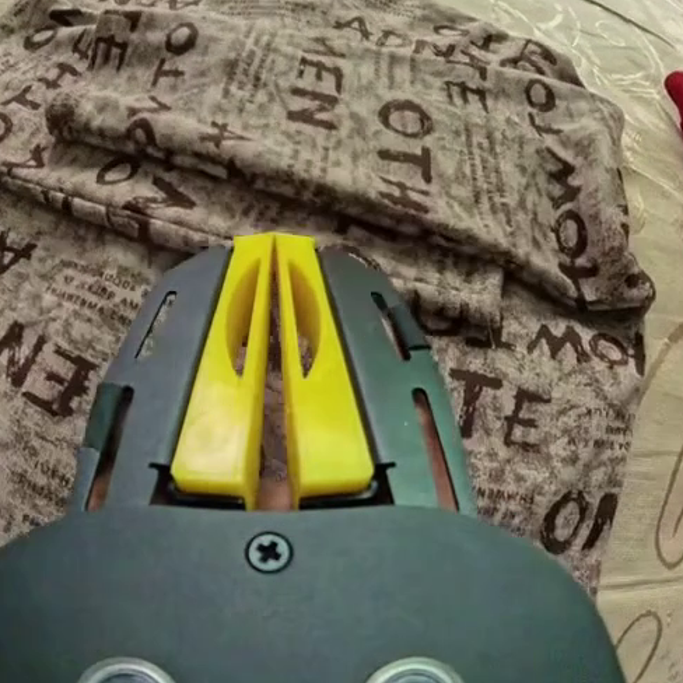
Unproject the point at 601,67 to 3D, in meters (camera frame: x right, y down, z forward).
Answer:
(0.370, -0.334, 0.379)

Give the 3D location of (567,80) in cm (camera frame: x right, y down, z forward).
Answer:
(24.1, -24.2, 30.2)

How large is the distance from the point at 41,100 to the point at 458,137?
37.2 cm

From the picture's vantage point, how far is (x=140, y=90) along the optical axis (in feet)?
0.808

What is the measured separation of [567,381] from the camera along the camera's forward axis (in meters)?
0.256

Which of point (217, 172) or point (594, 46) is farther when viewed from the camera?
point (594, 46)

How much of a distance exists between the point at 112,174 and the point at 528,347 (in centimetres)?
31.5

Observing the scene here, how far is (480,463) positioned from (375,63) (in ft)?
1.088

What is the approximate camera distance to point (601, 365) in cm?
25.8

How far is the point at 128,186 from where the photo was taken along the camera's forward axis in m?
0.219

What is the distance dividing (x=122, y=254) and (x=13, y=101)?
21.6cm

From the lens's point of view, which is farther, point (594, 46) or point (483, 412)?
point (594, 46)

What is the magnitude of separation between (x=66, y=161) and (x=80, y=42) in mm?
163

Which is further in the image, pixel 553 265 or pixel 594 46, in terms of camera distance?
pixel 594 46

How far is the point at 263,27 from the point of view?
0.882 ft

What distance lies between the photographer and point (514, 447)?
0.235m

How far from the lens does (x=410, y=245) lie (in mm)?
257

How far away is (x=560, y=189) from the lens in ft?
0.929

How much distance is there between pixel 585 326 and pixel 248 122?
29.6 cm

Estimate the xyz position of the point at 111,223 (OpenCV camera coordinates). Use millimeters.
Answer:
(-148, -72, 213)

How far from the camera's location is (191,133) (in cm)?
22.1
